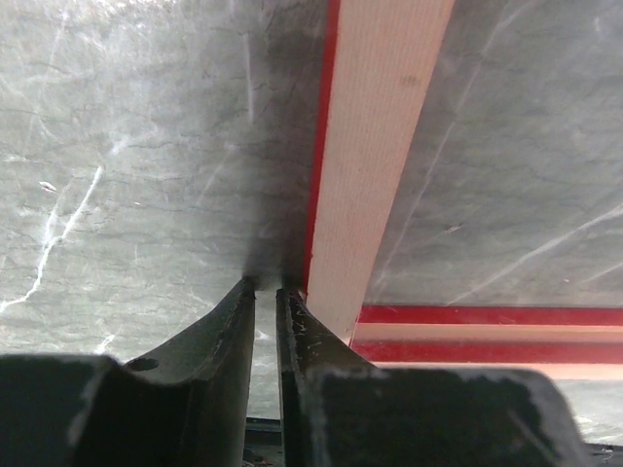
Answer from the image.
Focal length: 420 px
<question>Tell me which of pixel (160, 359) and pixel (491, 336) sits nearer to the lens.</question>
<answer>pixel (160, 359)</answer>
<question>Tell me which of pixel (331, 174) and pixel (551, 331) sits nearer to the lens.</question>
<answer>pixel (331, 174)</answer>
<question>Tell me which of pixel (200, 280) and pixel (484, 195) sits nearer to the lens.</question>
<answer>pixel (484, 195)</answer>
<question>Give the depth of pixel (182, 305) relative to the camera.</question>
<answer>159 mm</answer>
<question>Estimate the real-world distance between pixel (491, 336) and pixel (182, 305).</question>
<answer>123 mm</answer>
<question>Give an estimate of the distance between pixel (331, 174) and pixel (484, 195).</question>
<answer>49 mm</answer>
